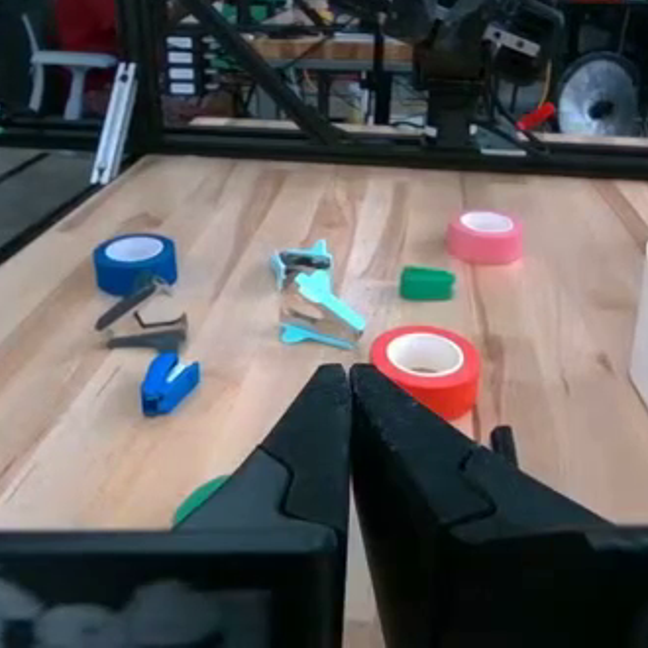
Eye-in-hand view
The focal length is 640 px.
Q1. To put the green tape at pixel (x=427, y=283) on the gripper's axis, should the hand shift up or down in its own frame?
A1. Move down.

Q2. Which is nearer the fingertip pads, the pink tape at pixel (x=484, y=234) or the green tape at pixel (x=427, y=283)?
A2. The green tape, it's closer.

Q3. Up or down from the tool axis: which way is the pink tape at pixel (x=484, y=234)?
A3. You'd move down.

